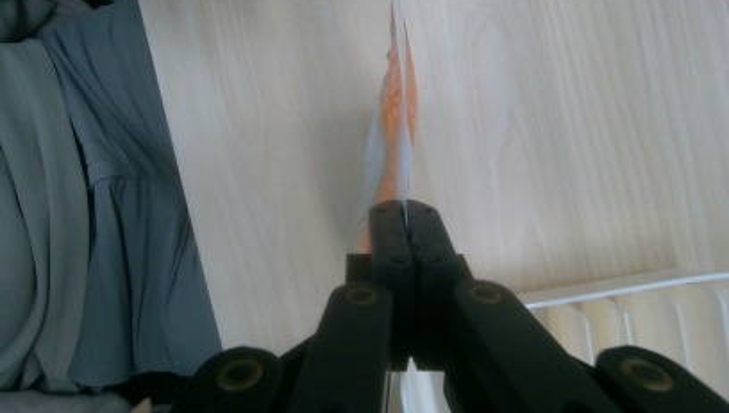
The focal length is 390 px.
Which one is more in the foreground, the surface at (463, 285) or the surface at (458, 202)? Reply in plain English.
That's the surface at (463, 285).

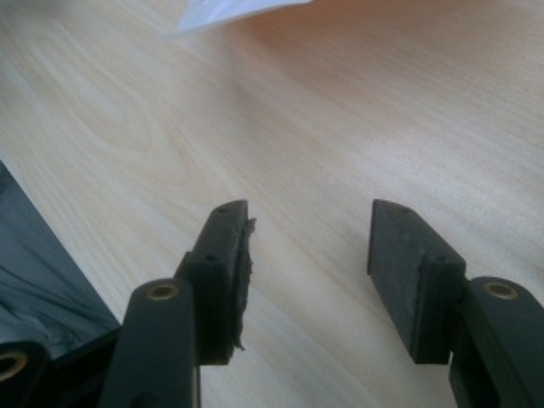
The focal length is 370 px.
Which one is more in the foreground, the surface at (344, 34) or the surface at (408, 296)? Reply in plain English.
That's the surface at (408, 296).

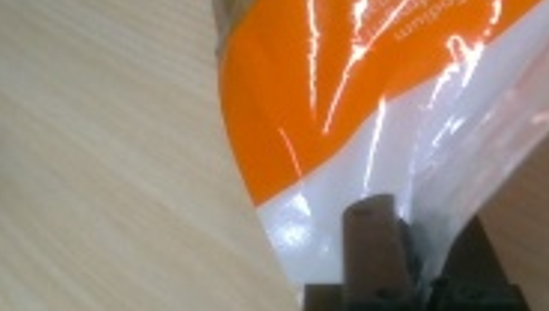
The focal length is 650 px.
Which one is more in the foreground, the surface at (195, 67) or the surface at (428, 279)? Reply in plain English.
That's the surface at (428, 279).

